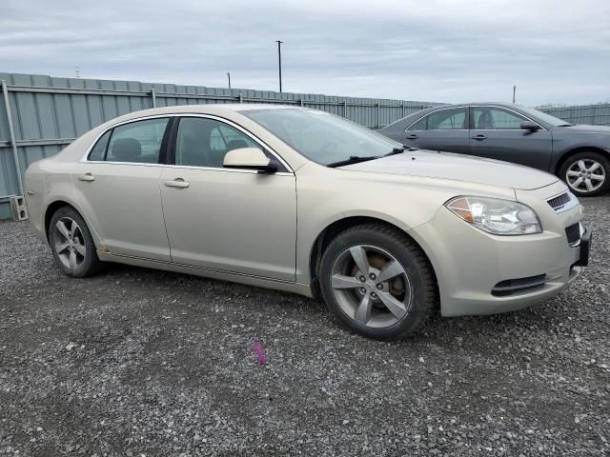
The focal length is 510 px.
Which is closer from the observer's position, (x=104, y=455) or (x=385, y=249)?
(x=104, y=455)

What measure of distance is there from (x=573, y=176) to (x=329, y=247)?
20.8ft

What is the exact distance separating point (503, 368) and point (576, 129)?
6.33 m

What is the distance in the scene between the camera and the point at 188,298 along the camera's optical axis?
4148mm

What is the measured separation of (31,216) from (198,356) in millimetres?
2841

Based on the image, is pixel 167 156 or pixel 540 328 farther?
pixel 167 156

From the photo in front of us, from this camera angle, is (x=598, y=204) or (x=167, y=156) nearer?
(x=167, y=156)

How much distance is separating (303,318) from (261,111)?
1595 millimetres

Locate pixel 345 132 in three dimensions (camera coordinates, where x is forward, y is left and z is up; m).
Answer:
(4.19, -0.33, 0.78)

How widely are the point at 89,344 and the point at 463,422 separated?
2386 mm

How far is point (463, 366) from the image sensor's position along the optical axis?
2959mm

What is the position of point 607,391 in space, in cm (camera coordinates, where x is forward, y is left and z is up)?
(265, -156, -84)

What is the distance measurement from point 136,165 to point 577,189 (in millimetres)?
6887

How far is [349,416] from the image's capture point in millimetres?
2523

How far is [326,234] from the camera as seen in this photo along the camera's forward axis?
134 inches

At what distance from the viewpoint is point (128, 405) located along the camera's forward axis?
2.69 metres

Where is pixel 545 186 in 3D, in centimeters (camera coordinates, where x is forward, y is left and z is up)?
(317, -148, 26)

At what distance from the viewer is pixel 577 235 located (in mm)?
3180

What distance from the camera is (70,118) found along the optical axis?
8.77 metres

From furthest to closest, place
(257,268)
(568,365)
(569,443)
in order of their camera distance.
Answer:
1. (257,268)
2. (568,365)
3. (569,443)

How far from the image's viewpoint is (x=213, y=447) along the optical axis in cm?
234

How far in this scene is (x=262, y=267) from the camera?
11.8 feet

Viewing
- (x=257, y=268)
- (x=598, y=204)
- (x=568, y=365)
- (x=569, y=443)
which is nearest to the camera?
(x=569, y=443)
